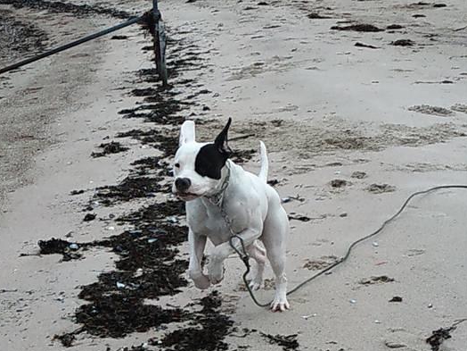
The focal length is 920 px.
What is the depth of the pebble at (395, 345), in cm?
466.4
